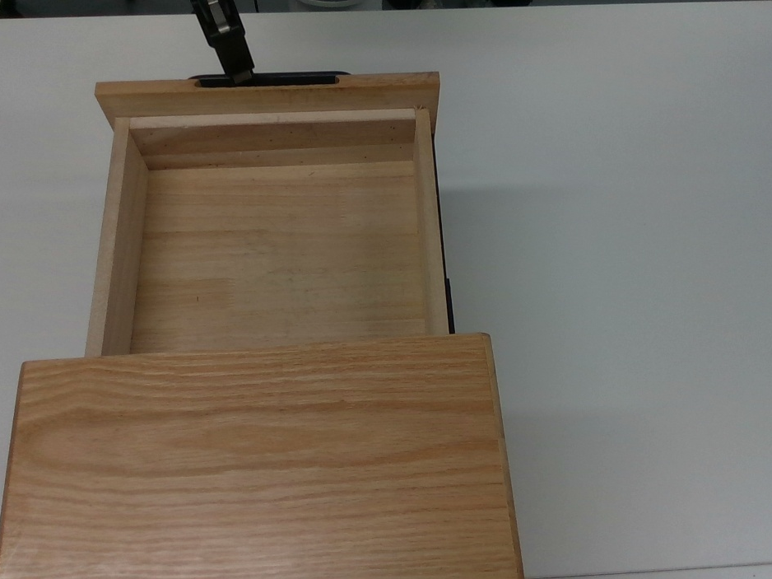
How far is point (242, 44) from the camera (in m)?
0.62
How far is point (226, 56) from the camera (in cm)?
63.1
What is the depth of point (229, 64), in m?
0.65
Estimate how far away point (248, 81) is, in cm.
68.4
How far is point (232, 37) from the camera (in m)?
0.61
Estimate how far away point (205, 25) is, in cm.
63.9
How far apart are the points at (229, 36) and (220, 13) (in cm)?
2.1
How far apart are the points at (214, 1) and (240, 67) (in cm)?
6.3
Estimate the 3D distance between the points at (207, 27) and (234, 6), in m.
0.03
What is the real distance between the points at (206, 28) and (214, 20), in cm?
1.7
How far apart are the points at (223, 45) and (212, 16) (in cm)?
2.7
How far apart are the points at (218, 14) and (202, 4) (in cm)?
1.5
